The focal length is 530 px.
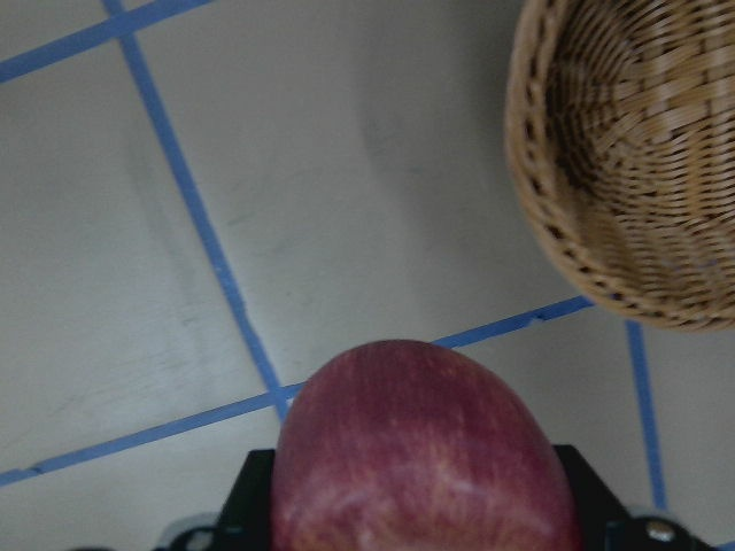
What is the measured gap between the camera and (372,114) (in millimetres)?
300

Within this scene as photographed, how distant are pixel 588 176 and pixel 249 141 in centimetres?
19.5

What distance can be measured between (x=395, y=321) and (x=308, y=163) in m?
0.113

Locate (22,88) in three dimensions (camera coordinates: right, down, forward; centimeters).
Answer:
(-18.9, -10.2, 28.9)

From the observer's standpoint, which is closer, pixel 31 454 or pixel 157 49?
pixel 157 49

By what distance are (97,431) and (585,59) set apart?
37.9cm

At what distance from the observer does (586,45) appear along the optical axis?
0.285m

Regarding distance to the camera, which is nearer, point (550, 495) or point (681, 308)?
point (550, 495)

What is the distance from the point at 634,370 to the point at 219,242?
0.283 metres

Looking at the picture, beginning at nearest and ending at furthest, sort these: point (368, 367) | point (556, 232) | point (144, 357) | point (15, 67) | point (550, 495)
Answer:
1. point (550, 495)
2. point (368, 367)
3. point (556, 232)
4. point (15, 67)
5. point (144, 357)

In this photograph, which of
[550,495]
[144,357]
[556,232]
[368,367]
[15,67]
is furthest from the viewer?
[144,357]

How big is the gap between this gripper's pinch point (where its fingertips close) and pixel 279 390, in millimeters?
207

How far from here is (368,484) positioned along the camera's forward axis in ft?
0.374

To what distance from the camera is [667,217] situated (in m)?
0.318

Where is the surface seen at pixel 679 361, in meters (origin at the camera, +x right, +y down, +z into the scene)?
(0.207, 0.057, 0.357)

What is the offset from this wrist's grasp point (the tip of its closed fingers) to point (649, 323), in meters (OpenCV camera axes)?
(0.132, -0.033, 0.114)

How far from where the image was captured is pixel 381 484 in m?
0.114

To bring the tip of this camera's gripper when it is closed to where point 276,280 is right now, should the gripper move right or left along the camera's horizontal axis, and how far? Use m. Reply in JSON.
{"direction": "left", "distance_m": 0.069}

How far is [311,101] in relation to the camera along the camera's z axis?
0.297 meters

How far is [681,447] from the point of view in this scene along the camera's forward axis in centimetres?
38.0

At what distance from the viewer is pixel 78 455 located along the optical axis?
14.33 inches

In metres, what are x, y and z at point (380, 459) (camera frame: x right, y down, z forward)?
(0.002, 0.040, 0.116)

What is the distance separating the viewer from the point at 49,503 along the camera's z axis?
1.236 ft

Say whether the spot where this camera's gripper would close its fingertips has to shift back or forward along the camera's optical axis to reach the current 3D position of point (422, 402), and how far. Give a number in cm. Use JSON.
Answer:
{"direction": "back", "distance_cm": 3.4}

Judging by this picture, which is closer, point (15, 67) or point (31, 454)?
point (15, 67)

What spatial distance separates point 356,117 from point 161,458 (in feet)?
0.863

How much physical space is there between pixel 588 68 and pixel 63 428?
39.5 centimetres
